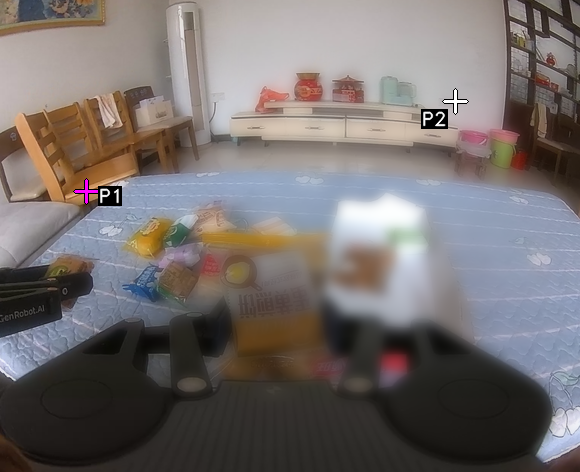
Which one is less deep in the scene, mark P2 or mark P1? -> mark P1
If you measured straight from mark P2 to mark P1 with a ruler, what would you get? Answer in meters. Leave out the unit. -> 3.17
